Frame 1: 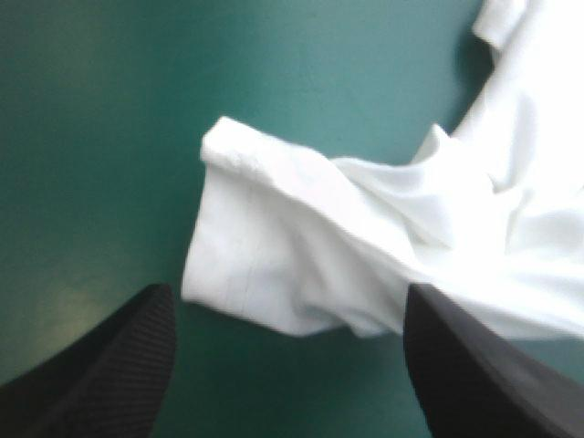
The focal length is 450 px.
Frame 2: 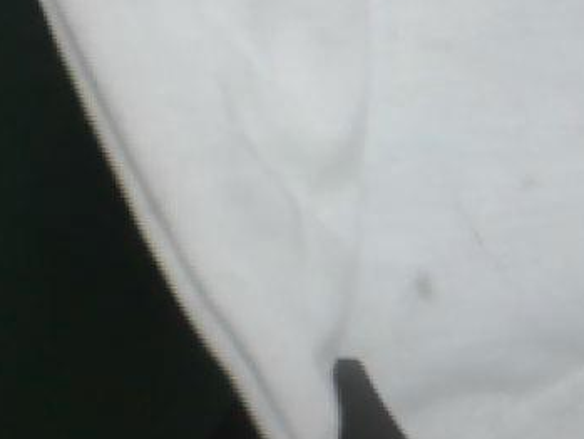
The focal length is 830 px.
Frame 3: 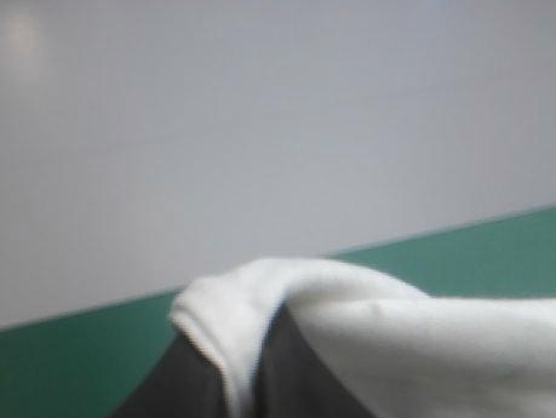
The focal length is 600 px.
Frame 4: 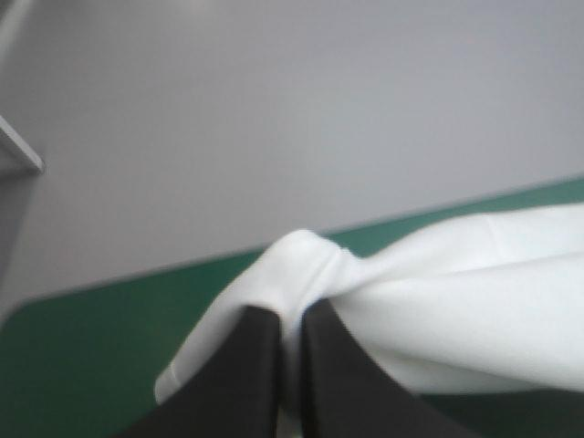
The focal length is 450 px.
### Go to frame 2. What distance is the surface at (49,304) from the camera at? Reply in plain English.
159 mm or so.

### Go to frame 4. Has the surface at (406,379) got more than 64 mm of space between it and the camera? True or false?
True.

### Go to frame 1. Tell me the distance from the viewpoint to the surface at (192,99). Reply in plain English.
Its depth is about 191 mm.

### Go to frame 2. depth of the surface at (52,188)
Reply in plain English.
The camera is 152 mm from the surface at (52,188).

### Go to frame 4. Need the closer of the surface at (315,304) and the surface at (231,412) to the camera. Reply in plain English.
The surface at (231,412), it seems.

